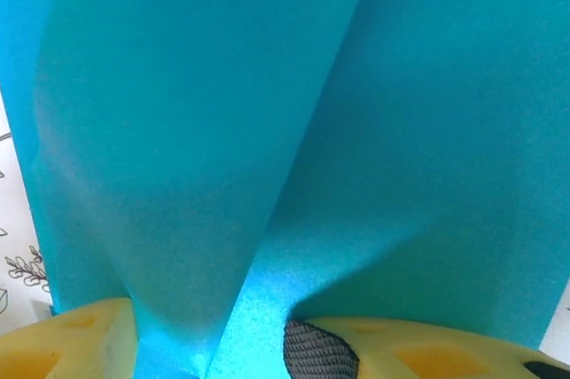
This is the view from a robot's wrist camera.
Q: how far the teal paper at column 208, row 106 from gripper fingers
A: 48 millimeters
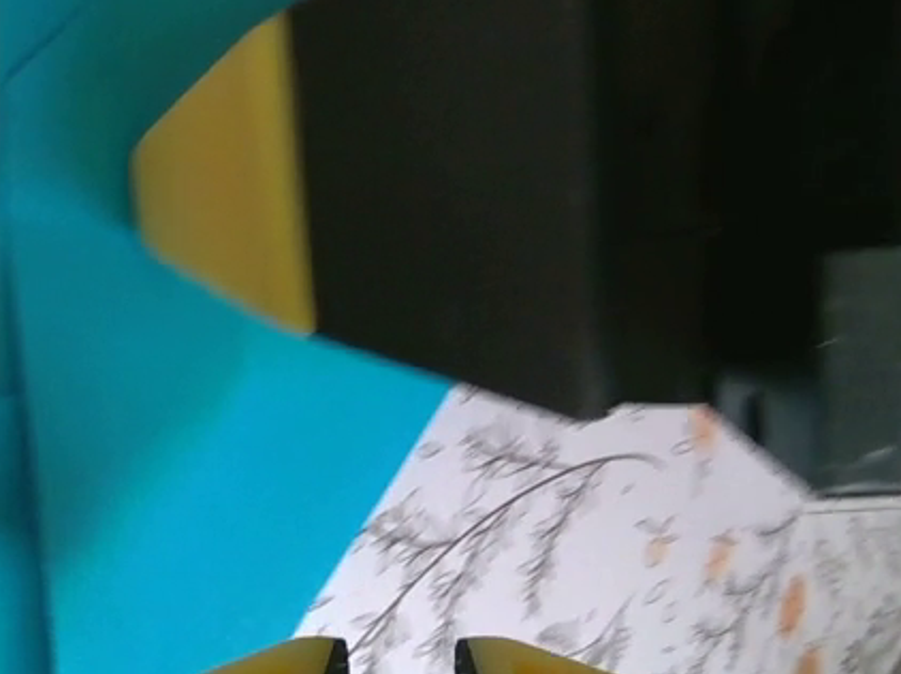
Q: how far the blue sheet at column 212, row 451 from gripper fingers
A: 56 millimeters
